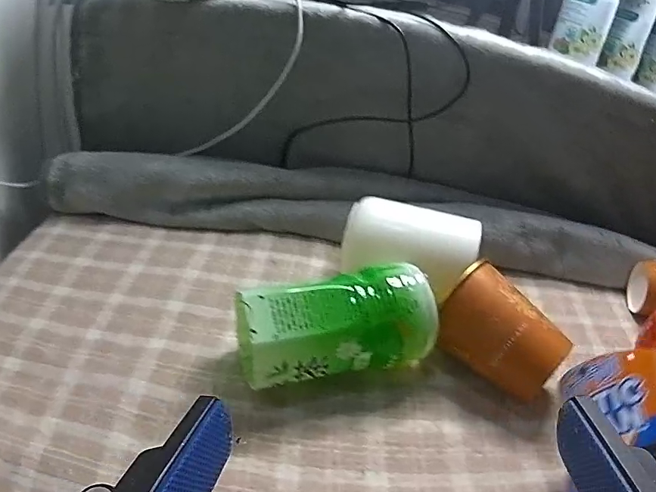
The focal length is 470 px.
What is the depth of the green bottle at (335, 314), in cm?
26.5
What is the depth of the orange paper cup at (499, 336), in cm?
29.2
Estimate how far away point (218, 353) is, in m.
0.278
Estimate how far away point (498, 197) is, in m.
0.443
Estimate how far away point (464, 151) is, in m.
0.413
